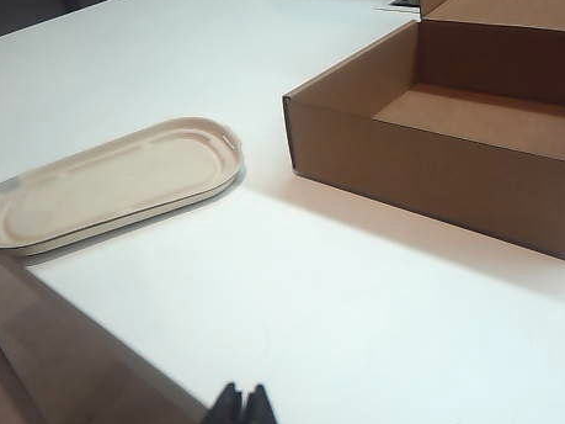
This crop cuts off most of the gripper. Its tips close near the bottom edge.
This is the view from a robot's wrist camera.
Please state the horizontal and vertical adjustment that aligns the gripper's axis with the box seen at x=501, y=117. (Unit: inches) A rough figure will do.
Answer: 6 in right, 4 in down
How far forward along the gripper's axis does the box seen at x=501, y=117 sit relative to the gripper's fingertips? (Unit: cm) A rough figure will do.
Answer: 36 cm
